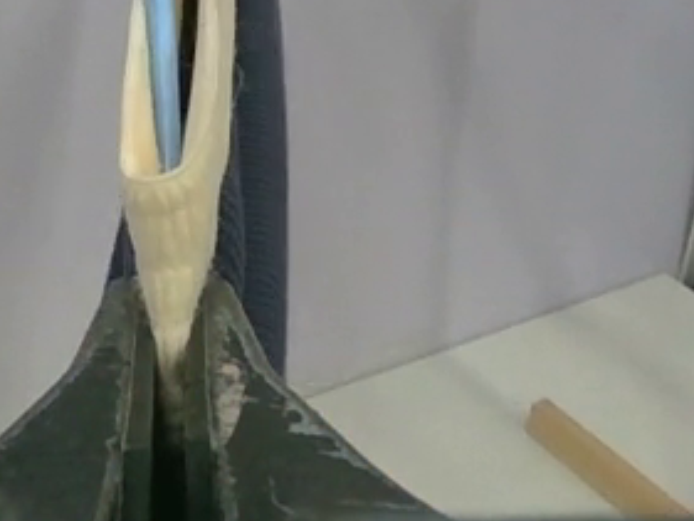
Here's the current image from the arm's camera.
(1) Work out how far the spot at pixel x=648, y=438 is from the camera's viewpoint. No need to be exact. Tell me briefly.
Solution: Somewhere near 73 cm.
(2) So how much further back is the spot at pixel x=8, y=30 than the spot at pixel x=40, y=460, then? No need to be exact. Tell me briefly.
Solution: Something like 41 cm.
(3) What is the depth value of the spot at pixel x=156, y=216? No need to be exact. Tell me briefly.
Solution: Its depth is about 12 cm.
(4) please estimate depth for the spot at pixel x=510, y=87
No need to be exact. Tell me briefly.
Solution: Approximately 70 cm.
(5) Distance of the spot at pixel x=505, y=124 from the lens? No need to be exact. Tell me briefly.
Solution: About 71 cm.
